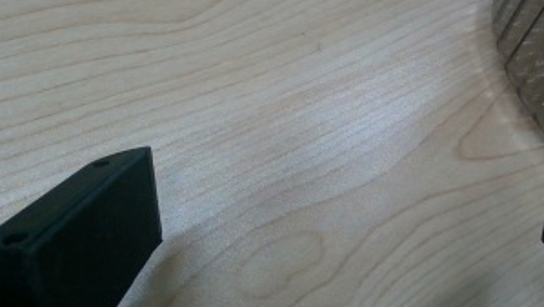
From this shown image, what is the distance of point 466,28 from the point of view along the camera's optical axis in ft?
0.49

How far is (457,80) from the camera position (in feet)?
0.45

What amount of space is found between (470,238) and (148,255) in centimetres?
8.5

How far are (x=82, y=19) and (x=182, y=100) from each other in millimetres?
52

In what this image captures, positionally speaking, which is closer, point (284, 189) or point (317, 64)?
point (284, 189)

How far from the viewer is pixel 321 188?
0.375 ft

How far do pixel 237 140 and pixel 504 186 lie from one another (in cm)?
8.4

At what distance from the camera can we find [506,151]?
0.12m

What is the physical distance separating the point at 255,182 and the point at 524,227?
0.263 ft

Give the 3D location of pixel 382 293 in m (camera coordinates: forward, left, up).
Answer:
(0.099, -0.029, -0.036)

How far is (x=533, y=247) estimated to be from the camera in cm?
10.5

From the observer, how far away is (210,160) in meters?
0.12

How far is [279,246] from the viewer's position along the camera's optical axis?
0.11 metres

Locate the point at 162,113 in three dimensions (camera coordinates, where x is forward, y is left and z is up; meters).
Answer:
(0.126, 0.033, 0.012)

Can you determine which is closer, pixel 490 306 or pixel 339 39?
pixel 490 306

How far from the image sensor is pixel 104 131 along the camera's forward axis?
0.402 feet

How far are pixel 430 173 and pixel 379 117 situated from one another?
25 millimetres

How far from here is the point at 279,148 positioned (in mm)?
121

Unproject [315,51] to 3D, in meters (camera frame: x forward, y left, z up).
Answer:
(0.141, -0.016, 0.037)

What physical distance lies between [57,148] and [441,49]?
133mm

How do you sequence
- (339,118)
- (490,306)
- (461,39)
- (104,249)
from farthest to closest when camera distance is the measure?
(461,39), (339,118), (490,306), (104,249)

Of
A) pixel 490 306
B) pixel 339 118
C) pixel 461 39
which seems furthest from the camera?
pixel 461 39

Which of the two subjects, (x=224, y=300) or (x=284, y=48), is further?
(x=284, y=48)
